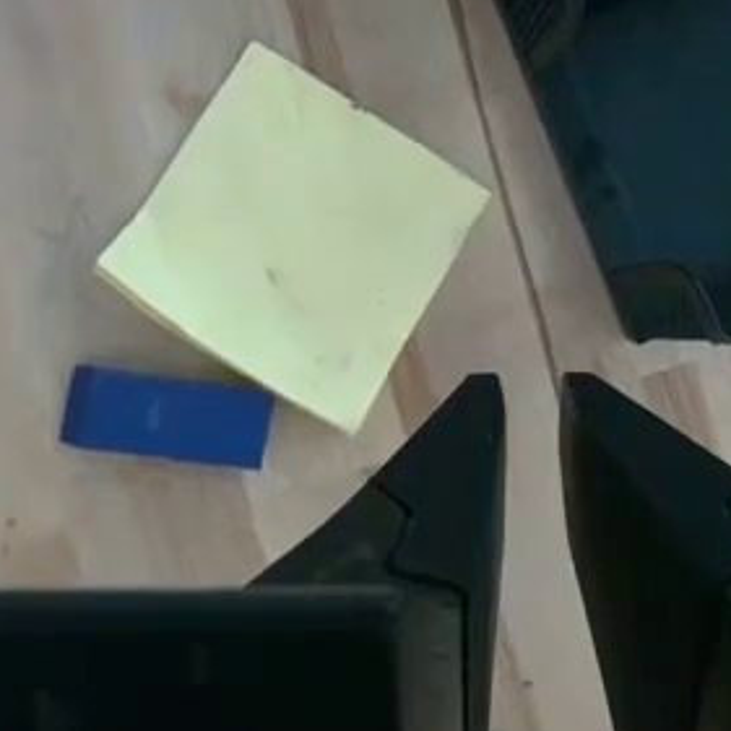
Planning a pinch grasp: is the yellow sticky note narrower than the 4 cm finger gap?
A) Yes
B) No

B

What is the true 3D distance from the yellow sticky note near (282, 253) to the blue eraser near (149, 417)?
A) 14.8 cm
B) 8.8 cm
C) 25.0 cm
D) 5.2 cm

D

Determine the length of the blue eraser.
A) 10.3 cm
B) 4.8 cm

B

